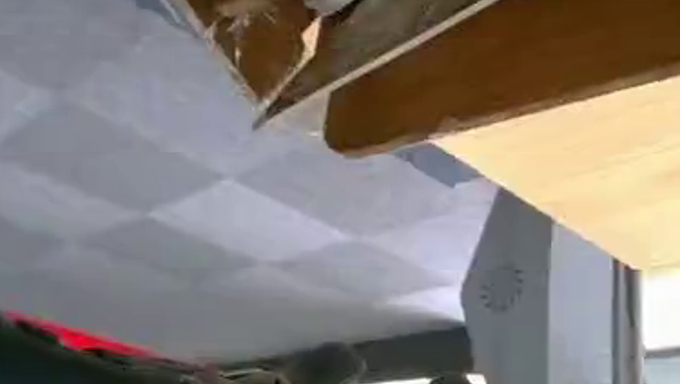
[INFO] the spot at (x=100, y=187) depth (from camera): 261.2 centimeters.
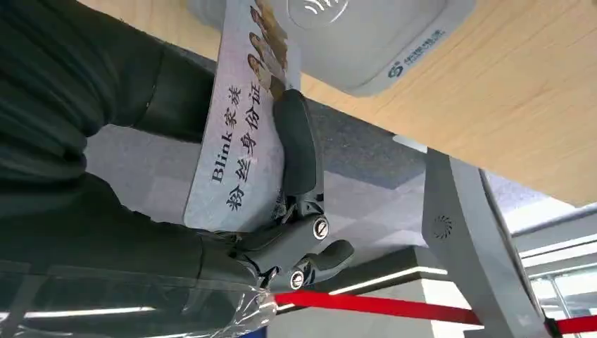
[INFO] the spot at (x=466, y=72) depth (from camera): 22.5 centimeters.
